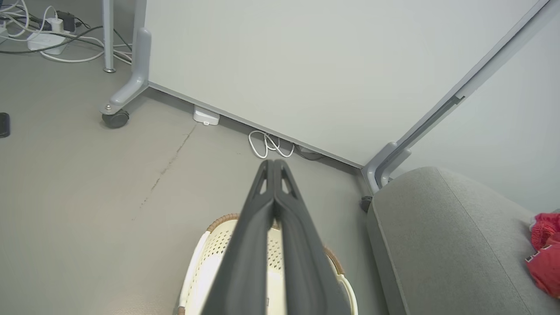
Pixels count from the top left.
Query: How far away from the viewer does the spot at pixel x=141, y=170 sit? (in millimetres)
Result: 563 mm
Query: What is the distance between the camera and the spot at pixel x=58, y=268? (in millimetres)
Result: 362 mm
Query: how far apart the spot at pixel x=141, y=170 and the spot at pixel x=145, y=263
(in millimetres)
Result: 243 mm
